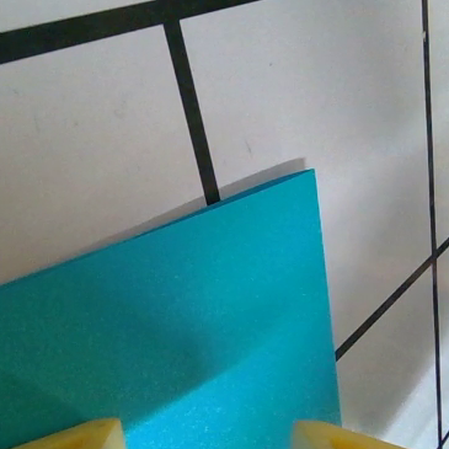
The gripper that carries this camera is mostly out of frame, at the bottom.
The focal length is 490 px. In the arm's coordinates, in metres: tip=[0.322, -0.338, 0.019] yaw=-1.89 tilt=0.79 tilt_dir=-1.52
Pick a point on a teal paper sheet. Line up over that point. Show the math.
Teal paper sheet: at (187, 331)
Where the gripper would land: (166, 421)
Offset right in the image ≈ 0.005 m
Offset up in the image ≈ 0.019 m
Image right, in the arm's axes = (cos(yaw), sin(yaw)) = (cos(-1.89), sin(-1.89)) = (-0.314, -0.949)
Image up, in the arm's axes = (-sin(yaw), cos(yaw)) = (0.949, -0.314)
Move = offset right * image right + offset up * image up = 0.005 * (-0.314, -0.949) + 0.019 * (0.949, -0.314) = (0.016, -0.011) m
Target = tip + move = (0.322, -0.338) + (0.016, -0.011) = (0.338, -0.349) m
Distance to move = sqrt(0.016^2 + (-0.011)^2) = 0.019 m
Lined up before the move (within 0.02 m)? 0.019 < 0.02, so yes
